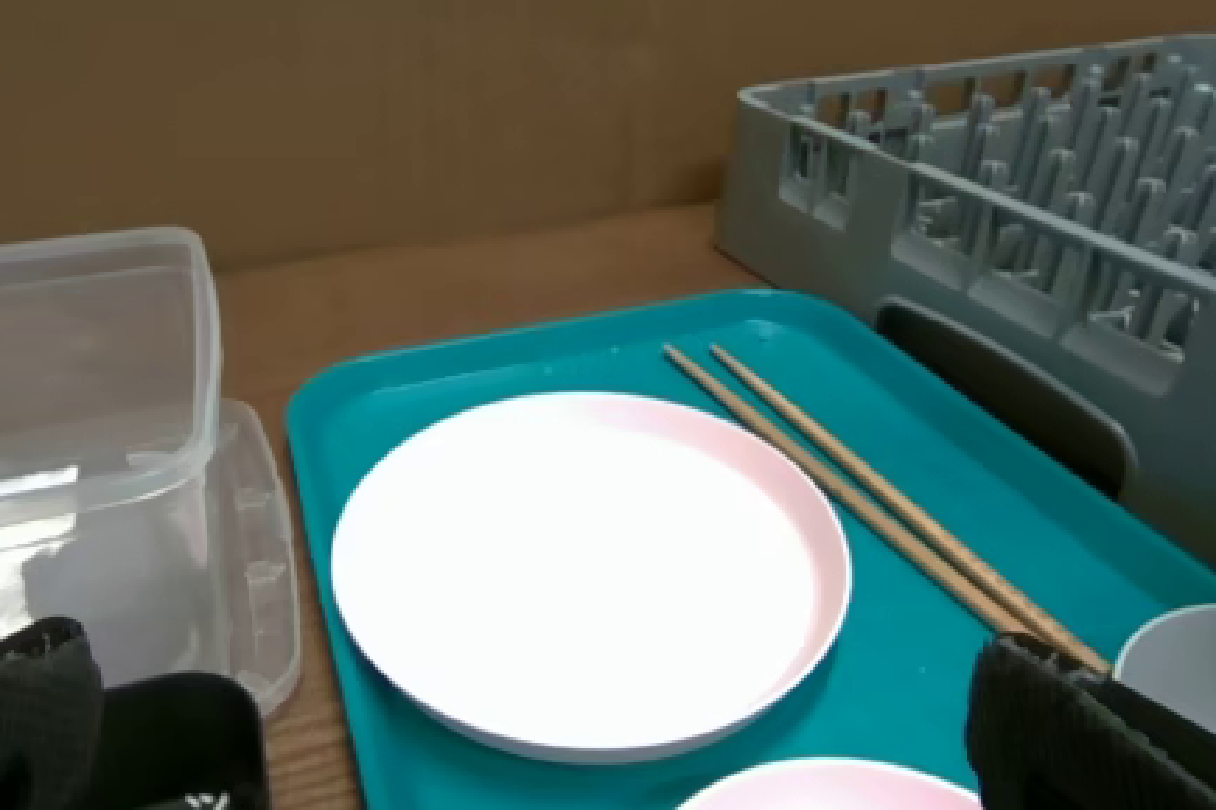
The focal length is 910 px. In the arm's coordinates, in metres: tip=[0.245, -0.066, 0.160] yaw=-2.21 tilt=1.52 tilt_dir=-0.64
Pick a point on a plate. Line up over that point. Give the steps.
Plate: at (592, 561)
Spot straight below the gripper: below the image
Offset right in the image ≈ 0.022 m
Offset up in the image ≈ 0.198 m
Image right, in the arm's axes = (cos(yaw), sin(yaw)) = (cos(-2.21), sin(-2.21)) = (-0.597, -0.803)
Image up, in the arm's axes = (-sin(yaw), cos(yaw)) = (0.803, -0.597)
Move = offset right × image right + offset up × image up = 0.022 × (-0.597, -0.803) + 0.198 × (0.803, -0.597) = (0.146, -0.136) m
Target = tip + move = (0.245, -0.066) + (0.146, -0.136) = (0.391, -0.202) m
Distance to move = √(0.146² + (-0.136)²) = 0.200 m
Lined up before the move (within 0.02 m)? 0.200 ≥ 0.02, so no
